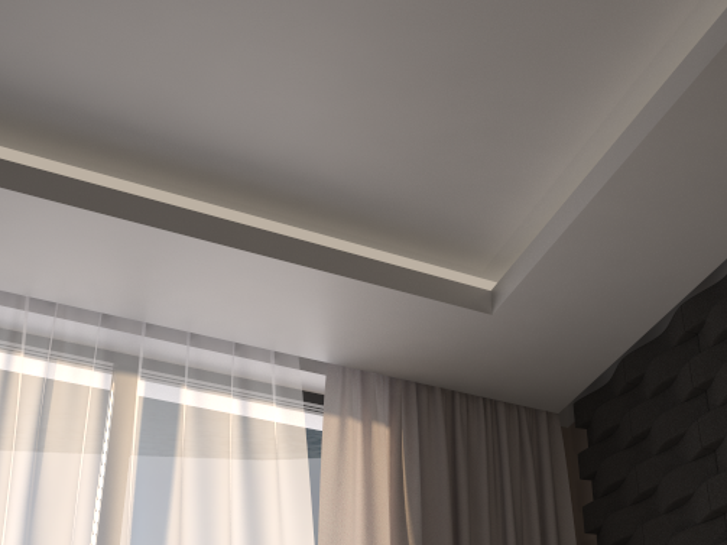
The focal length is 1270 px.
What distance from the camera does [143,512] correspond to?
395 cm

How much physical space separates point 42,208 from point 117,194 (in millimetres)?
203

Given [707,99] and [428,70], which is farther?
[428,70]

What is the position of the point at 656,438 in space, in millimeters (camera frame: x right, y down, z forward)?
(948, 540, 4059)

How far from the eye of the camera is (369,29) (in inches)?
126

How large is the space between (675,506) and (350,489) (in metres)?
1.05

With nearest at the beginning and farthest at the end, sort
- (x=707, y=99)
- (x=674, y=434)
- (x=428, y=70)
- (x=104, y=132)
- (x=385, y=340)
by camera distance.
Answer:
(x=707, y=99) → (x=428, y=70) → (x=104, y=132) → (x=674, y=434) → (x=385, y=340)

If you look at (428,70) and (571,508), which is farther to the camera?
(571,508)

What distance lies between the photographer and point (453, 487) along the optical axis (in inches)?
176

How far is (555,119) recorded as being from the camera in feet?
11.5

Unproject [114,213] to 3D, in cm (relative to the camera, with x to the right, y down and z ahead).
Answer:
(-68, -17, 364)

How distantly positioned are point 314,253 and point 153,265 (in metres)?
0.47

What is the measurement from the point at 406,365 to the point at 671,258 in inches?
42.0

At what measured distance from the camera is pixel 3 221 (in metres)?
3.65

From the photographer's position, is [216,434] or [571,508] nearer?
[216,434]

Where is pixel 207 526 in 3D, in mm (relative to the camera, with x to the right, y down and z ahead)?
(-465, 769, 3978)

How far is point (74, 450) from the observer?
152 inches

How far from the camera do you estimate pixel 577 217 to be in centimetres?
361

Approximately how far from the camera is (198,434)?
4.13 metres

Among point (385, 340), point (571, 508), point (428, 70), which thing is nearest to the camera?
point (428, 70)

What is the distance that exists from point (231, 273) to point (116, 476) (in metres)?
0.68

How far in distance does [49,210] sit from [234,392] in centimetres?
99

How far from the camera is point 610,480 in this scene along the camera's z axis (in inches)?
170
